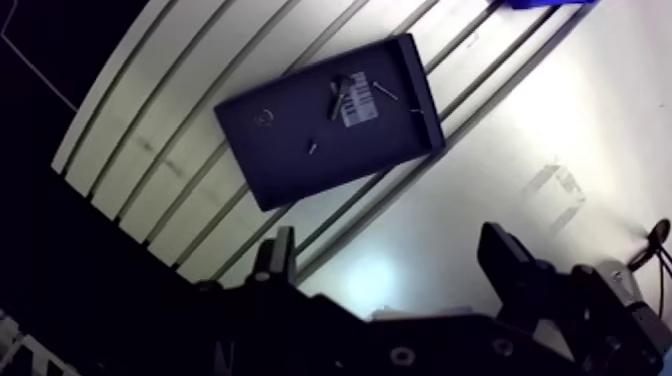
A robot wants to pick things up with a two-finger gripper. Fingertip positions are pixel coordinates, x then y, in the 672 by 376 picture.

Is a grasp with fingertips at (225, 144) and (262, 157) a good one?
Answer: No

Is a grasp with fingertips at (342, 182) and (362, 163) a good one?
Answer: No

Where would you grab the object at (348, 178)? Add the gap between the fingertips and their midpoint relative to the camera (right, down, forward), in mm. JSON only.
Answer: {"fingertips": [[348, 162], [355, 183]], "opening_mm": 26, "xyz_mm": [33, -20, 416]}

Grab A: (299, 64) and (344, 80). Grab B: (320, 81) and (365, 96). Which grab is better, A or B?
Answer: B

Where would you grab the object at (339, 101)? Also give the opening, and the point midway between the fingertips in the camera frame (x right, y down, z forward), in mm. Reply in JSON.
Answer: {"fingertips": [[329, 84], [354, 96]], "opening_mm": 28, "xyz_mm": [21, -104, 384]}

